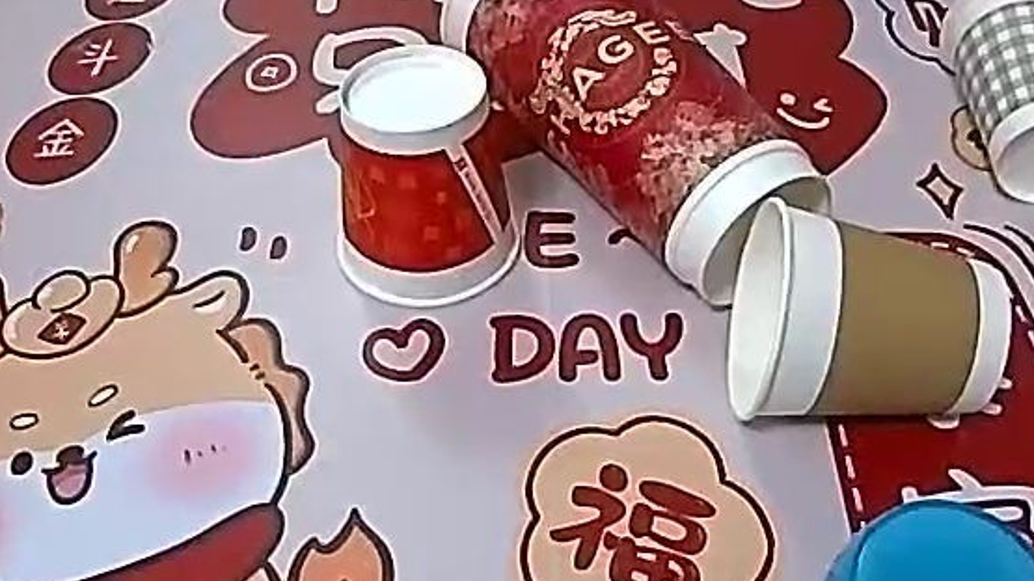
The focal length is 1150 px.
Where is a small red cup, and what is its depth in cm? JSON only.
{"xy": [416, 207], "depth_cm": 40.8}
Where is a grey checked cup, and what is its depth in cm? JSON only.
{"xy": [1031, 108], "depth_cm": 43.5}
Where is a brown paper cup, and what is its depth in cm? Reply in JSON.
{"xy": [863, 341], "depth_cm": 35.1}
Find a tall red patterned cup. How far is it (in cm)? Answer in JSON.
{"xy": [634, 108], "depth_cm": 41.5}
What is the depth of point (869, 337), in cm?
35.1
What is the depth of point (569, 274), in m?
0.446
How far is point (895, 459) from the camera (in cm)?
38.0
